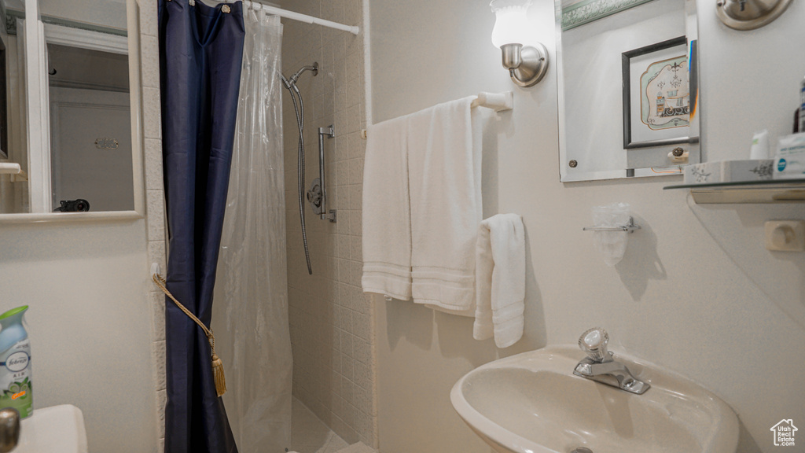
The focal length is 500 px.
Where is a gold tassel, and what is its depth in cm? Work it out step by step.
Pixel: (206, 331)
Edge pixels: (156, 273), (226, 391)
Size in pixels = sqrt((226 - 156)**2 + (391 - 273)**2) = 137 px
Physical size ~ 39.4 cm
Depth = focal length * physical size / size in pixels = 500 * 39.4 / 137 = 143.8 cm
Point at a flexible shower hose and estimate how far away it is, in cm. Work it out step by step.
Pixel: (300, 163)
Edge pixels: (295, 84), (310, 274)
Size in pixels = sqrt((310 - 295)**2 + (274 - 84)**2) = 191 px
Physical size ~ 78.1 cm
Depth = focal length * physical size / size in pixels = 500 * 78.1 / 191 = 204.5 cm
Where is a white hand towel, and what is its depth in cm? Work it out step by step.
Pixel: (444, 204)
Edge pixels: (444, 103), (446, 310)
Size in pixels = sqrt((446 - 444)**2 + (310 - 103)**2) = 207 px
Physical size ~ 55.9 cm
Depth = focal length * physical size / size in pixels = 500 * 55.9 / 207 = 135.0 cm
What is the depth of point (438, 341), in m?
1.56
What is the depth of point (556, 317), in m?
1.23
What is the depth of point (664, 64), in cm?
102.7
